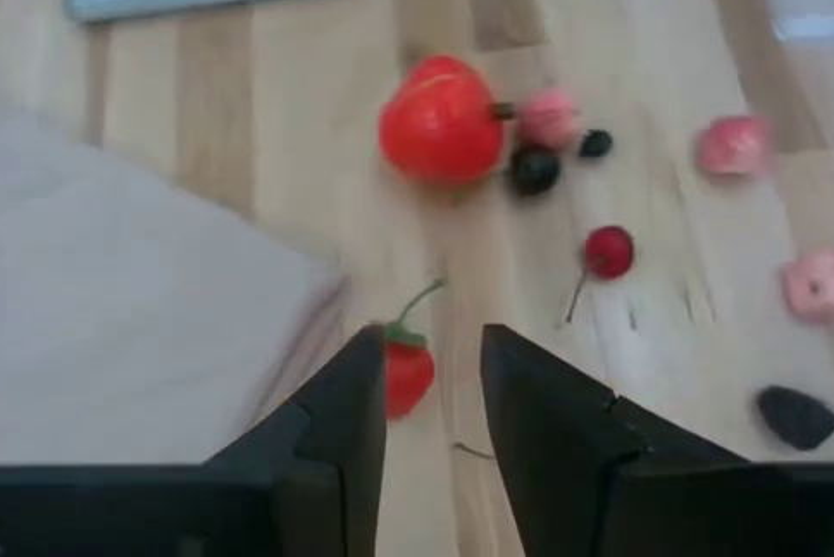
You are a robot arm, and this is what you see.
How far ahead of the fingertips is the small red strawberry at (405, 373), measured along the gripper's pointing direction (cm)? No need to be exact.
10 cm
